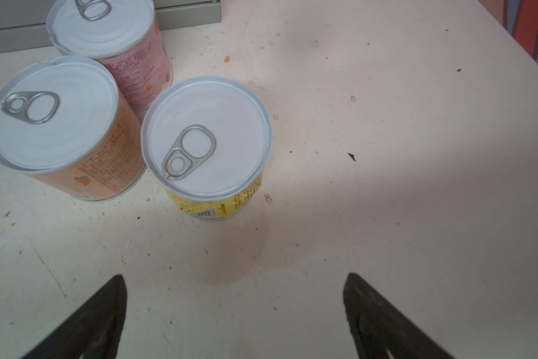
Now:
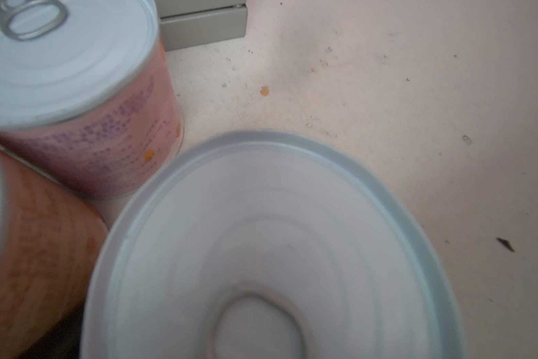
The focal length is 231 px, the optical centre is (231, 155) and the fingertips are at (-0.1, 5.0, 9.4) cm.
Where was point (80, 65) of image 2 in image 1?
[117, 33]
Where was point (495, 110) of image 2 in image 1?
[381, 82]
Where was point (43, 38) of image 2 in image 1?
[100, 20]
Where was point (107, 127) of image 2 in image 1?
[127, 64]
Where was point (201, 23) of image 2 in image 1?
[190, 12]
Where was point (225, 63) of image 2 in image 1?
[204, 39]
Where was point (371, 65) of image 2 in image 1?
[304, 47]
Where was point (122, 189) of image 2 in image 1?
[137, 105]
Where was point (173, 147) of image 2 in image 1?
[164, 87]
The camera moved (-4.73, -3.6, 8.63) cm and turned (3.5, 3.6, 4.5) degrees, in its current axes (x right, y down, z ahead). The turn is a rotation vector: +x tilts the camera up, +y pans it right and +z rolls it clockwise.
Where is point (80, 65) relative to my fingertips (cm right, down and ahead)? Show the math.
Match in image 1: (117, 33)
Lens distortion: small, but non-square pixels can throw off triangulation
Depth ≈ 7.5 cm
Right of the camera = (x - centre x) * depth / focal length = (80 - 231) * 7.5 / 231 = -4.9 cm
Down from the camera = (y - centre y) * depth / focal length = (65 - 155) * 7.5 / 231 = -2.9 cm
From the fingertips = (right, down, depth) - fingertips = (-4.9, -2.9, 7.5) - (-0.1, 5.0, 9.4) = (-4.8, -7.9, -1.9) cm
Between the fingers? no
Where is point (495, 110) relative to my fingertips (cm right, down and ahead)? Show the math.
Match in image 1: (381, 82)
Lens distortion: small
Corrected for the turn = (381, 82) rotated by (-3.5, -3.6, -4.5) degrees = (353, 89)
Parallax in x = 353 - 495 = -142 px
Pixels from centre = 353 - 231 = 122 px
Depth = (focal length * move right - pixels from centre * move ahead) / parallax = (231 * (-4.73) - 122 * 8.63) / (-142) = (-1092.63 - 1052.86) / (-142) = -2145.49 / (-142) = 15.1 cm
Right of the camera = (x - centre x) * depth / focal length = (495 - 231) * 15.1 / 231 = 17.3 cm
Down from the camera = (y - centre y) * depth / focal length = (110 - 155) * 15.1 / 231 = -2.9 cm
From the fingertips = (right, down, depth) - fingertips = (17.3, -2.9, 15.1) - (-0.1, 5.0, 9.4) = (17.4, -7.9, 5.7) cm
Between the fingers? no
